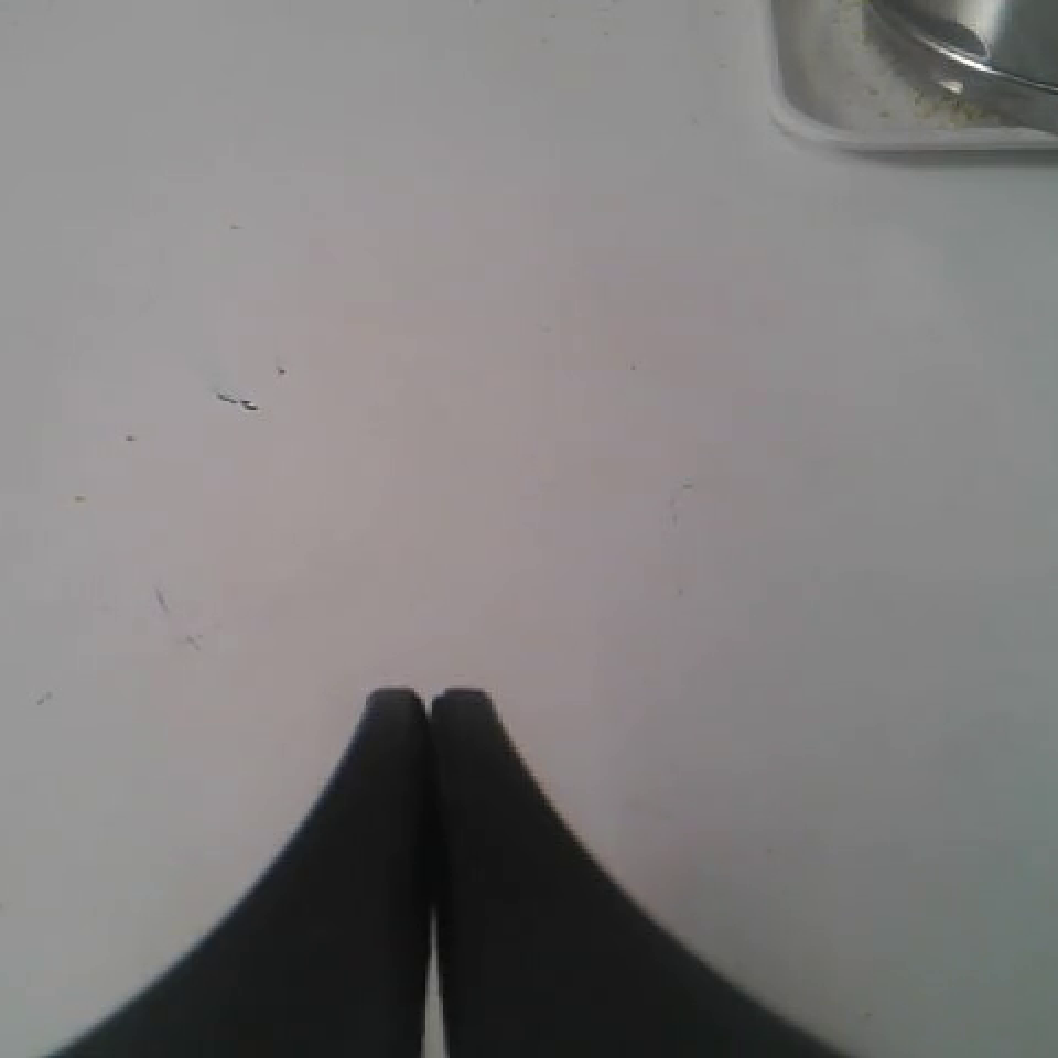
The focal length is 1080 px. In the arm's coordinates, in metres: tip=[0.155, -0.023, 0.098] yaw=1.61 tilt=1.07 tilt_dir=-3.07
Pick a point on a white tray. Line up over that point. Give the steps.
White tray: at (838, 93)
Where the gripper would land: (453, 1038)
Gap right in the picture ≈ 0.143 m
Gap up in the picture ≈ 0.303 m
Picture right, in the arm's axes = (cos(yaw), sin(yaw)) = (cos(1.61), sin(1.61)) = (-0.039, 0.999)
Picture up, in the arm's axes = (-sin(yaw), cos(yaw)) = (-0.999, -0.039)
Move = gap right · picture right + gap up · picture up = 0.143 · (-0.039, 0.999) + 0.303 · (-0.999, -0.039) = (-0.308, 0.131) m
Goal = tip + move = (0.155, -0.023) + (-0.308, 0.131) = (-0.153, 0.108) m
Distance to move = √((-0.308)² + 0.131²) = 0.335 m
Already lined up (within 0.02 m)? 0.335 ≥ 0.02, so no
